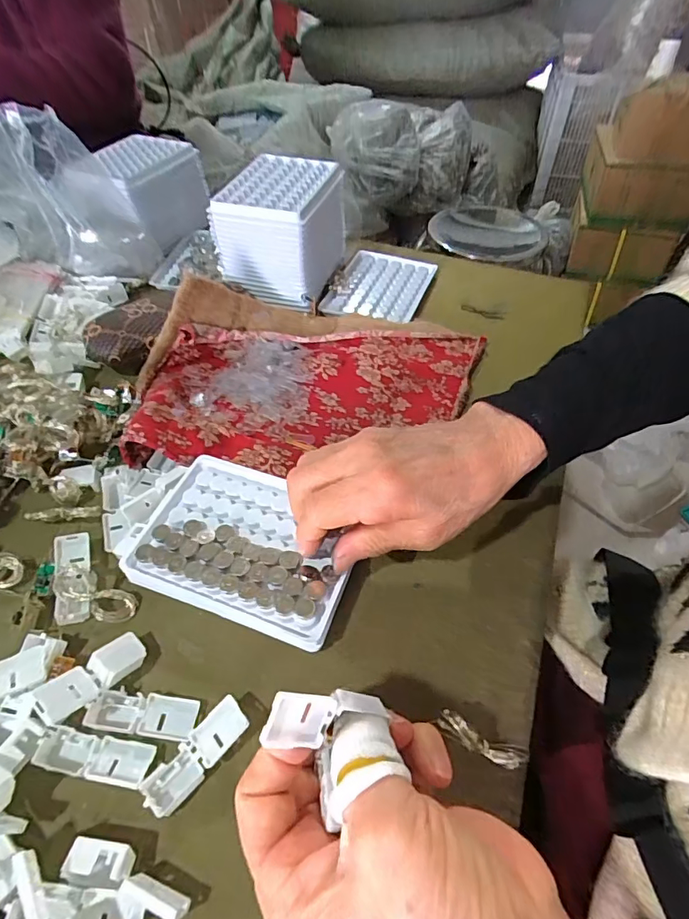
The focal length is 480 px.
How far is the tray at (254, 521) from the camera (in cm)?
30.2
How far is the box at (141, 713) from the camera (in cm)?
25.2
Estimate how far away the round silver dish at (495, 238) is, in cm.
114.3
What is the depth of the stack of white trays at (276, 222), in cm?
48.7
